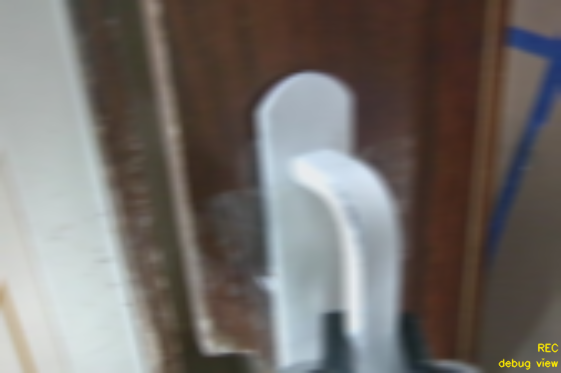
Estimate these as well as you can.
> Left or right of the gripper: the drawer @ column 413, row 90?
right
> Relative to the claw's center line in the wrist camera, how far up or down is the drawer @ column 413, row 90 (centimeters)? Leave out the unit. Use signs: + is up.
7.9
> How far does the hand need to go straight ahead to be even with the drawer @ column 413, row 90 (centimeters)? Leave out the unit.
5.8
